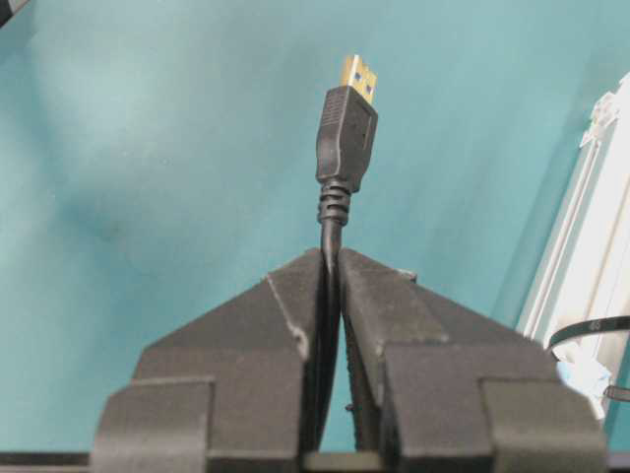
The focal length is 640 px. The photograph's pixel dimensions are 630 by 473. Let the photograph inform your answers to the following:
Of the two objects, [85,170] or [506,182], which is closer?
[85,170]

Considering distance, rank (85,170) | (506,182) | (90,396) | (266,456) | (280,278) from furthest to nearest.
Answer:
1. (506,182)
2. (85,170)
3. (90,396)
4. (280,278)
5. (266,456)

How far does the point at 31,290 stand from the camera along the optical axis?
0.22 meters

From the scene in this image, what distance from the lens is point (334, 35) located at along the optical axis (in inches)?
11.34

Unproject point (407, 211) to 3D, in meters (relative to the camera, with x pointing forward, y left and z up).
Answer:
(0.265, -0.040, 0.014)

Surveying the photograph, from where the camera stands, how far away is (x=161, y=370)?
2.95 inches

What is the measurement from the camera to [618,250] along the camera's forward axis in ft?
0.83

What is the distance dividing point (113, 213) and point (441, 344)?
0.601 feet

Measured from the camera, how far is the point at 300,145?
0.871ft

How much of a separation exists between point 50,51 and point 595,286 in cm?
23.2

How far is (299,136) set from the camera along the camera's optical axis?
267mm

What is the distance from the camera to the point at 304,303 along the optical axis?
0.10 meters

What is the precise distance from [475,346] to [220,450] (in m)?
0.03

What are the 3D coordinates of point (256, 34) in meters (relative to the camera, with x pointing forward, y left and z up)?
(0.280, 0.024, 0.092)

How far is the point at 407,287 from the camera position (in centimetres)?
11.1

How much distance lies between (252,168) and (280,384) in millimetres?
192

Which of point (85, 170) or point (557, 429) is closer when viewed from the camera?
point (557, 429)

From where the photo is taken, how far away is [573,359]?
0.21 metres

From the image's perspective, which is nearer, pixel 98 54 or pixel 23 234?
pixel 23 234

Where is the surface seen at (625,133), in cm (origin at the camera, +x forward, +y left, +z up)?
(26.8, -13.2, 4.7)

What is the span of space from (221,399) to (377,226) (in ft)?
0.64

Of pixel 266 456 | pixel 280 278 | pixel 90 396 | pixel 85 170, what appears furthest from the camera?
pixel 85 170

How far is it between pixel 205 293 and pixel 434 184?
10.8cm
